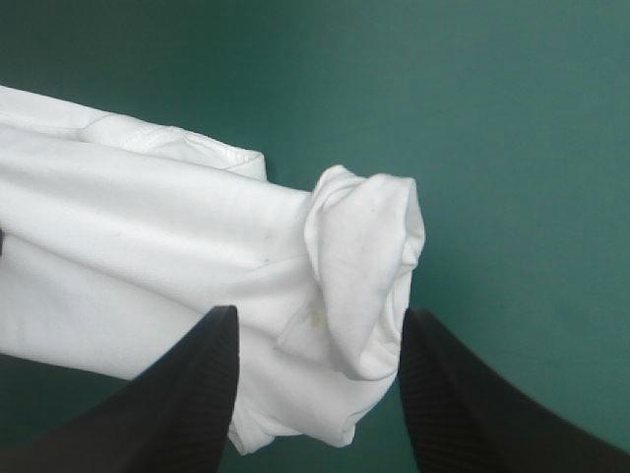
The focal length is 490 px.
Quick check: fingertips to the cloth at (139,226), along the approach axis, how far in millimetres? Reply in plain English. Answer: 108 millimeters ahead.
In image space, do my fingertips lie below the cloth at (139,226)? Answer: Yes.
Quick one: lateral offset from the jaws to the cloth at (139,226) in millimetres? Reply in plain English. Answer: Roughly 83 millimeters left for the cloth at (139,226).
